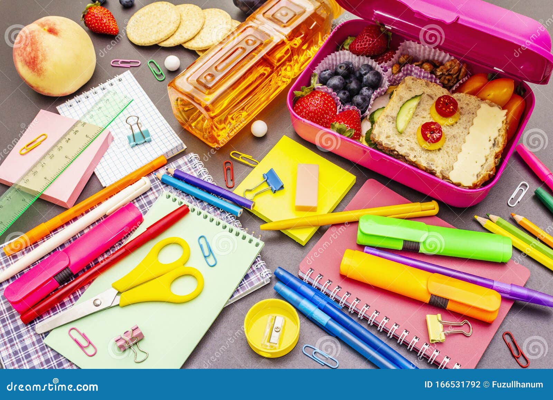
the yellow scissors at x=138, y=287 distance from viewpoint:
20.2 in
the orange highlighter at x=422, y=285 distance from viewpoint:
19.8 in
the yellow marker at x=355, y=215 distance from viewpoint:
20.9 in
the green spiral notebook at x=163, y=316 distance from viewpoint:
20.0 in
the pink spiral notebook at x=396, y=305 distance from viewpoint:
20.1 in
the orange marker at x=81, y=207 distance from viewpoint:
21.5 in
